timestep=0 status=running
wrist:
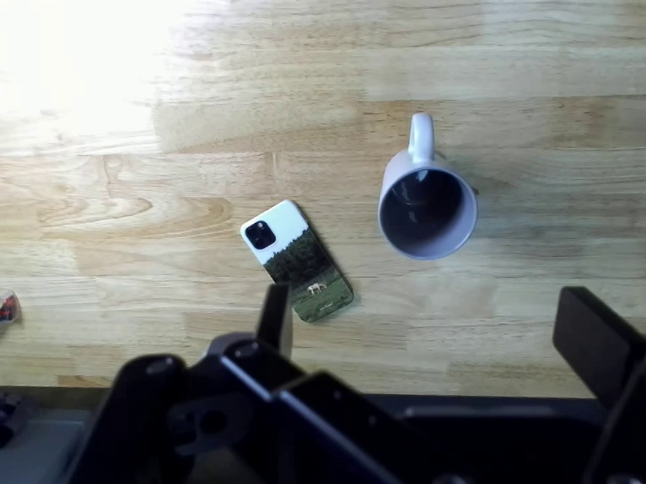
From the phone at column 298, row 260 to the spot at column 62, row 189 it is 28.7 cm.
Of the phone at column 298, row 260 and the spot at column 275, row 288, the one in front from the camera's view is the spot at column 275, row 288.
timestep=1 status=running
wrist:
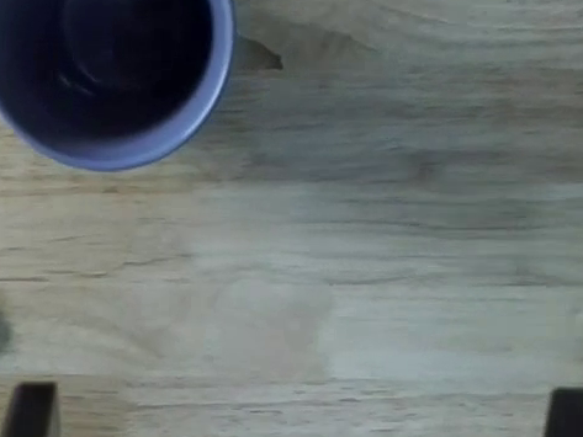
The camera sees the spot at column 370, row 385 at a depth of 46.8 cm.
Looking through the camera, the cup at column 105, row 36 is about 40.1 cm away.
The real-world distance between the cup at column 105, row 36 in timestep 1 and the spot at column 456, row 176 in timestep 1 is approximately 17.5 cm.
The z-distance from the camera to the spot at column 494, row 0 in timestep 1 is 42.7 cm.
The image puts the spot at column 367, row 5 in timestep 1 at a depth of 42.1 cm.
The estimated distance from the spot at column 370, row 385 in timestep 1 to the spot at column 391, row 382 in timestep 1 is 1.1 cm.
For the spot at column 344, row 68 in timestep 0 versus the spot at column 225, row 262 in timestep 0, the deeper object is the spot at column 225, row 262 in timestep 0.
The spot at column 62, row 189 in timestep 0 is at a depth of 58.3 cm.
